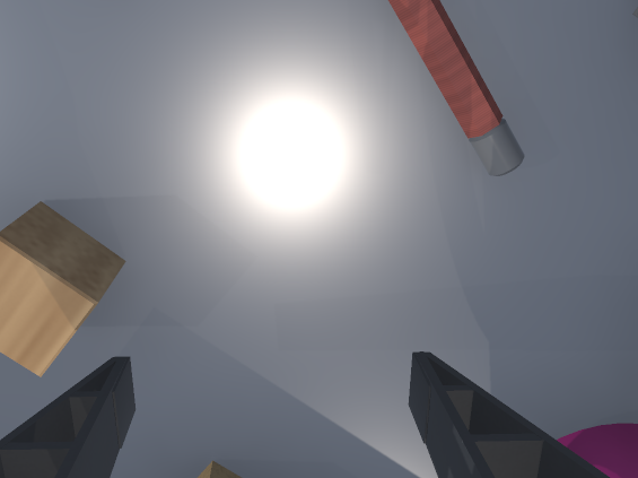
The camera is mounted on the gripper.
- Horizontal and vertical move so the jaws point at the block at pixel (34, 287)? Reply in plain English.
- To aim the arm at the block at pixel (34, 287), jog it 2.5 inches left and 1.1 inches up.
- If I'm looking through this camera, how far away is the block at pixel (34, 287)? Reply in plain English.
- The block at pixel (34, 287) has a depth from the camera of 6.2 inches.
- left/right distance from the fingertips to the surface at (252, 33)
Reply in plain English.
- For the fingers to line up with the surface at (252, 33), the hand should shift 0.2 inches left.
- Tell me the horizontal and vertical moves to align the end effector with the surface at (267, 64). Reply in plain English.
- Getting the TCP in line with the surface at (267, 64) takes 0.0 inches left and 3.3 inches up.
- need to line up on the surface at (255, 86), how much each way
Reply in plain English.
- The lateral and vertical move bringing the gripper in line with the surface at (255, 86) is 0.2 inches left and 3.1 inches up.
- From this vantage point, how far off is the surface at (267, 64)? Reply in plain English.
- The surface at (267, 64) has a depth from the camera of 6.4 inches.
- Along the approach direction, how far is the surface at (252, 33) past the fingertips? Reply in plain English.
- The along-axis distance from the fingertips to the surface at (252, 33) works out to 1.0 inches.
